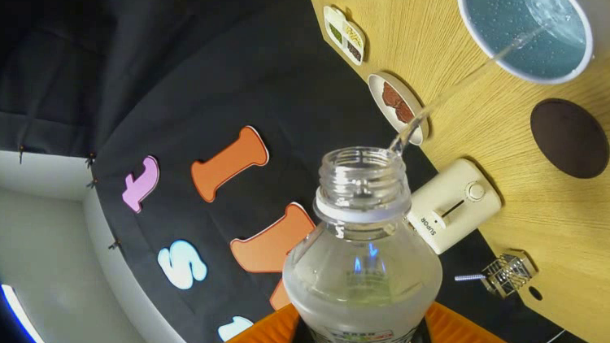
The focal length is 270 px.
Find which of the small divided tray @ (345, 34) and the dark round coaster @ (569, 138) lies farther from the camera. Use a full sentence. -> Between the small divided tray @ (345, 34) and the dark round coaster @ (569, 138), the more distant from the lens is the small divided tray.
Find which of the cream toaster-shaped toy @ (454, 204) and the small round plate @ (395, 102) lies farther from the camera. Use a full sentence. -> Between the cream toaster-shaped toy @ (454, 204) and the small round plate @ (395, 102), the more distant from the lens is the small round plate.
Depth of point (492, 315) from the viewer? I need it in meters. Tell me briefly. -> Point (492, 315) sits 0.528 meters from the camera.
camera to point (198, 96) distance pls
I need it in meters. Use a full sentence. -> In this image, the depth of point (198, 96) is roughly 0.914 meters.
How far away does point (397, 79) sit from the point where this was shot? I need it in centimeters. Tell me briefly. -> The camera sees point (397, 79) at a depth of 47.4 centimeters.
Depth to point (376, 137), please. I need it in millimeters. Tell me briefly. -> The depth of point (376, 137) is 702 millimeters.
